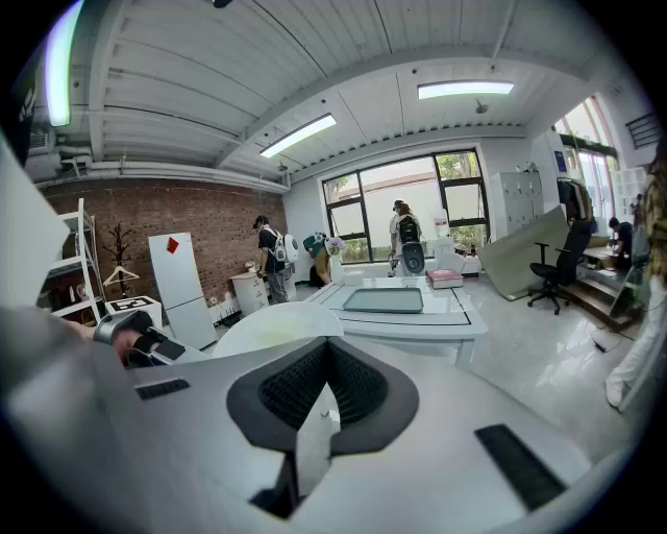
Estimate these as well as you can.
- Which is the far one, pixel (338, 251) or pixel (271, 221)?
= pixel (271, 221)
- Give me the depth of pixel (383, 211). Use m. A rough figure will do. Just the number.
= 3.4
- Which is closer to where the photo was taken from, pixel (444, 135) or pixel (356, 226)?
= pixel (444, 135)
- Does pixel (330, 169) or pixel (257, 145) sit farther from the camera?
= pixel (330, 169)
- Say how far pixel (444, 135) is from pixel (356, 226). Use m. A rough figure will do. Just the number.
= 2.7
- Estimate the true distance between pixel (338, 251) and pixel (271, 221). Use m. A rough figure will do. Just the number.
= 3.2
